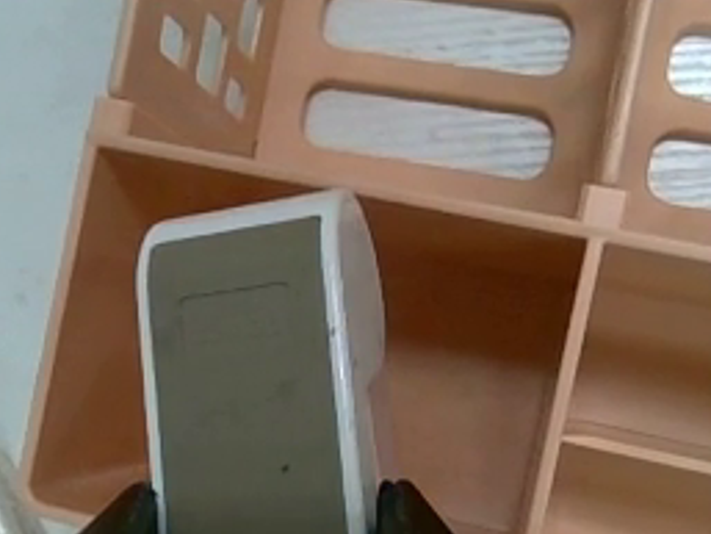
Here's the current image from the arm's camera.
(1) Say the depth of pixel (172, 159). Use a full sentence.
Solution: In this image, the depth of pixel (172, 159) is roughly 17.5 cm.
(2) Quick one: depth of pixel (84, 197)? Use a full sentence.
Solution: Along the camera's viewing axis, pixel (84, 197) is 17.6 cm out.
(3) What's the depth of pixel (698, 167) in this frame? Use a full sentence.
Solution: Pixel (698, 167) has a depth from the camera of 24.6 cm.
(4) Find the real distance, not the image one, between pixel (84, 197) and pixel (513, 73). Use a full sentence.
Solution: The estimated distance from pixel (513, 73) to pixel (84, 197) is 11.5 cm.
